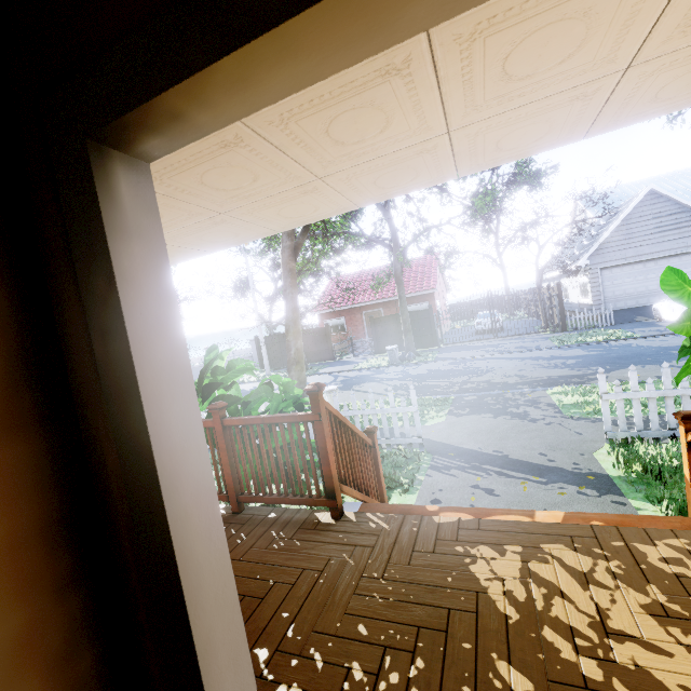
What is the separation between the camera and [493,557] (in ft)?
7.25

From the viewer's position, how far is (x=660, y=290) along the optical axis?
18.4 meters

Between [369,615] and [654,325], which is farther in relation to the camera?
[654,325]

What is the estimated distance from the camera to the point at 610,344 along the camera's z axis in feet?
44.3

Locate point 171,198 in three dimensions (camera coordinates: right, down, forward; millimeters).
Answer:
(-1334, -1127, 2643)

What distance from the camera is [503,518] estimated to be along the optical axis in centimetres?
264

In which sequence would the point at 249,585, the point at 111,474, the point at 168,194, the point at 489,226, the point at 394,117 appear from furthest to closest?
the point at 489,226, the point at 168,194, the point at 249,585, the point at 394,117, the point at 111,474

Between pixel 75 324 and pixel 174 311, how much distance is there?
22 centimetres

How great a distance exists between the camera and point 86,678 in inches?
31.9

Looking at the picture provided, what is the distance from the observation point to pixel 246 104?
701 millimetres

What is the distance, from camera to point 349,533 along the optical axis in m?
2.72

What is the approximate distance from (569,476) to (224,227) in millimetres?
5146

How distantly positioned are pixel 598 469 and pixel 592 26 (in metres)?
4.82

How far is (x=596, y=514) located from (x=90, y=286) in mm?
3253

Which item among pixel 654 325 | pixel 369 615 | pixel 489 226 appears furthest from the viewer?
pixel 489 226

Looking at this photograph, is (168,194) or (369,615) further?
(168,194)

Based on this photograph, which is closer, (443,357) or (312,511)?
(312,511)

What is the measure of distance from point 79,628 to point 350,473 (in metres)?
2.66

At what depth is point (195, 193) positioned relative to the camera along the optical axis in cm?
264

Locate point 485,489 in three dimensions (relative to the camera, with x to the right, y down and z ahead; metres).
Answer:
(1.81, 1.87, 4.48)

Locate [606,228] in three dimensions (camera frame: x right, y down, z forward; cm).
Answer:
(1482, -666, 1964)

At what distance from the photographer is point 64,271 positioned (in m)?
0.81

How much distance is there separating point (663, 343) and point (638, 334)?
2848mm
